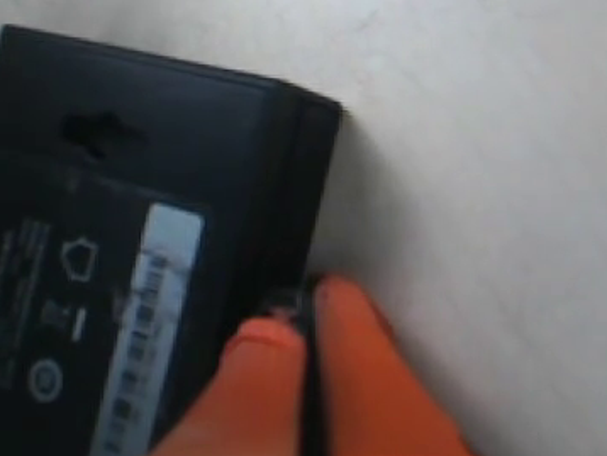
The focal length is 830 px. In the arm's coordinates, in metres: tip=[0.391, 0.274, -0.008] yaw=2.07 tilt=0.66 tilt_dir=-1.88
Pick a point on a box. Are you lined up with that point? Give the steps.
Box: pixel (117, 261)
Where the gripper would land, going straight down: (334, 339)
Gap right in the image ≈ -0.020 m
Gap up in the image ≈ 0.012 m
Image right, in the arm's axes = (cos(yaw), sin(yaw)) = (cos(2.07), sin(2.07)) = (-0.479, 0.878)
Image up, in the arm's axes = (-sin(yaw), cos(yaw)) = (-0.878, -0.479)
Move = gap right * image right + gap up * image up = -0.020 * (-0.479, 0.878) + 0.012 * (-0.878, -0.479) = (-0.001, -0.023) m
Goal = tip + move = (0.391, 0.274) + (-0.001, -0.023) = (0.390, 0.251) m
Distance to move = sqrt((-0.001)^2 + (-0.023)^2) = 0.023 m
Lined up (within 0.02 m)? 0.023 >= 0.02, so no
